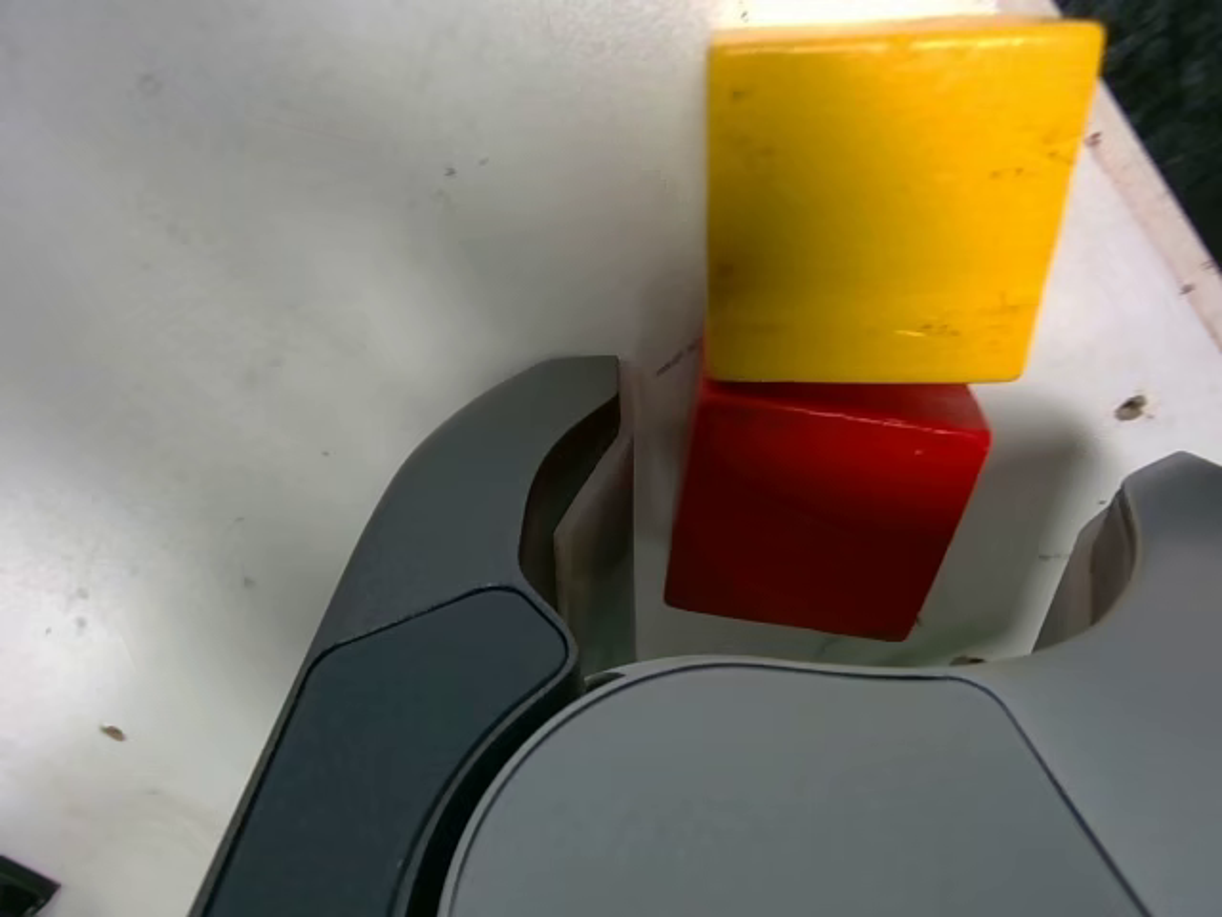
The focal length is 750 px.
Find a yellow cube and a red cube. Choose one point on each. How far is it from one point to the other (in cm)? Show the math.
Yellow cube: pixel (888, 190), depth ≈ 8.5 cm
Red cube: pixel (823, 507), depth ≈ 10.8 cm
Gap across the image ≈ 3.8 cm
Depth gap = 10.8 - 8.5 = 2.3 cm
Distance = sqrt(gap across the image^2 + depth gap^2) = sqrt(3.8^2 + 2.3^2) = 4.4 cm
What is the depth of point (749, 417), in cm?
10.2
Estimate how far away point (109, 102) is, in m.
0.124
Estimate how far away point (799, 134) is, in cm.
8.3
